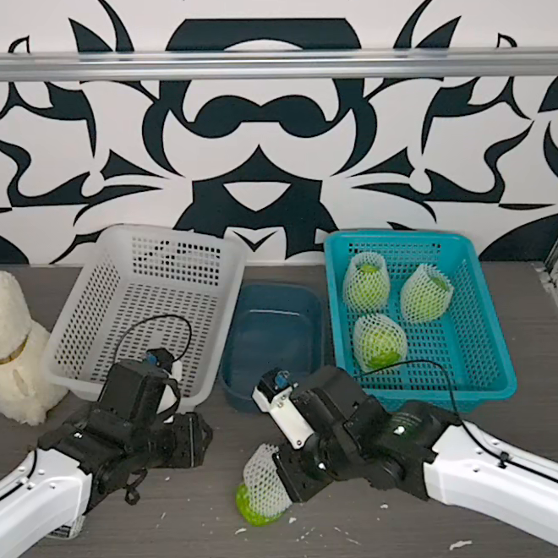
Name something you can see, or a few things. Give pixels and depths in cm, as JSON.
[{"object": "white foam net in tub", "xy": [426, 295], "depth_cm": 109.7}, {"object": "white foam net sleeve", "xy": [367, 283], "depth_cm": 110.3}, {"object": "white perforated plastic basket", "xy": [171, 293], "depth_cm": 117.4}]
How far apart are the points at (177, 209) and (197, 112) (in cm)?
19.7
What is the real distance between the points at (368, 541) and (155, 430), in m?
0.364
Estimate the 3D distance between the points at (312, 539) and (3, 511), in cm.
50.7
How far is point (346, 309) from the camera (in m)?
1.157
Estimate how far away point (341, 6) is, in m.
0.897
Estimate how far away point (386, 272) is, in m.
1.117
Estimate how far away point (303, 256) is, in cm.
124.6
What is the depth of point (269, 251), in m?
1.243
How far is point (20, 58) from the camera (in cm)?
94.6
